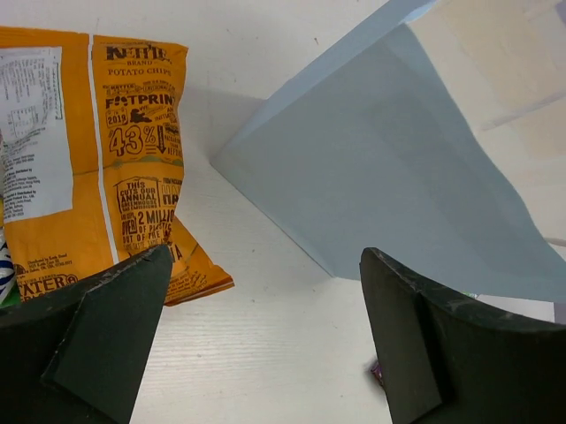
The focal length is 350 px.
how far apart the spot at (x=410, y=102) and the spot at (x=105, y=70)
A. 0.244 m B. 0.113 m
A.
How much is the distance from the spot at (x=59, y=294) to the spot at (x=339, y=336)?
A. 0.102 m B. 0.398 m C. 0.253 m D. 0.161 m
B.
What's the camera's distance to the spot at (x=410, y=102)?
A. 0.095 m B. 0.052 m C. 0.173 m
C.
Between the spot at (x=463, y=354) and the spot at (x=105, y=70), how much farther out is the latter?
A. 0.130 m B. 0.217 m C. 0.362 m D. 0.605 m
B.
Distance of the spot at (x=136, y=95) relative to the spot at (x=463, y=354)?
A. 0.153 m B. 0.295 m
B.
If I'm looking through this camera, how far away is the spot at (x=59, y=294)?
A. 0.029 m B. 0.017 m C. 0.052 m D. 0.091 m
D.
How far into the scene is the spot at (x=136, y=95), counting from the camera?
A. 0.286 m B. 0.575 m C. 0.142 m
A.
